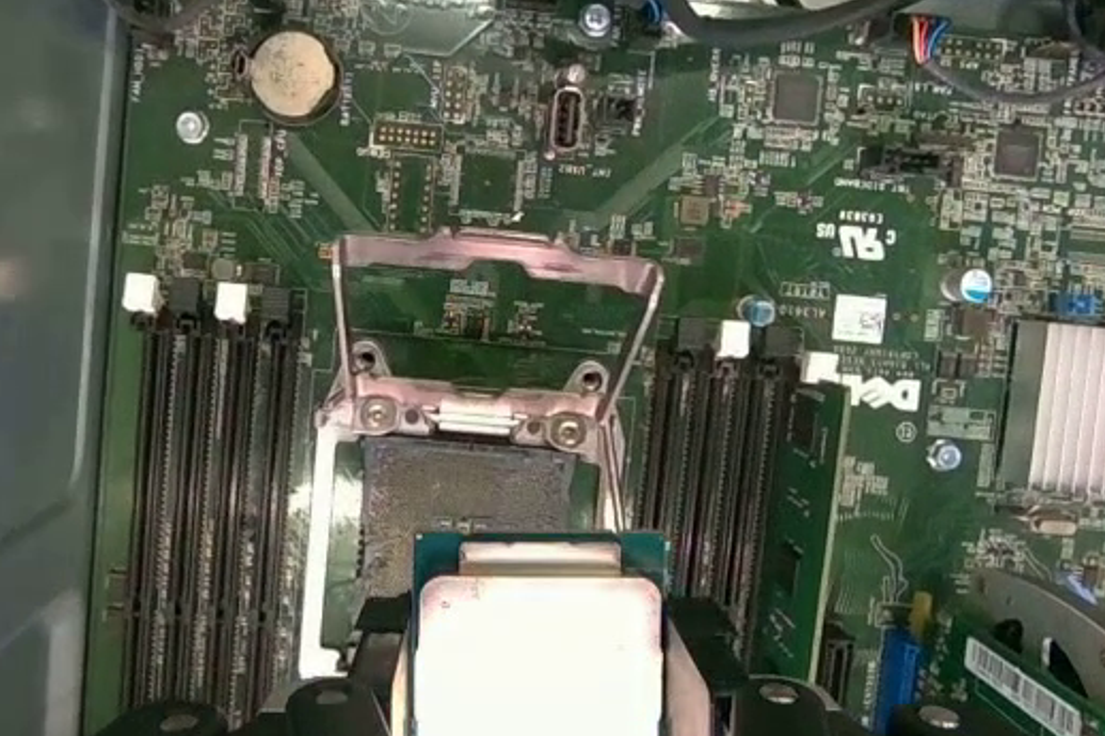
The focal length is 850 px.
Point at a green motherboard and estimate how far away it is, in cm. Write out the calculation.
Position in the image: (807, 186)
Edges: (111, 342), (1012, 342)
Span in pixels = 1012 - 111 = 901 px
Actual span ≈ 23.0 cm
Distance = focal length * actual span / span in pixels = 850 * 23.0 / 901 = 21.7 cm
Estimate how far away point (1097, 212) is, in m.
0.22
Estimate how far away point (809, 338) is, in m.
0.22
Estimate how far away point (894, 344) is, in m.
0.22
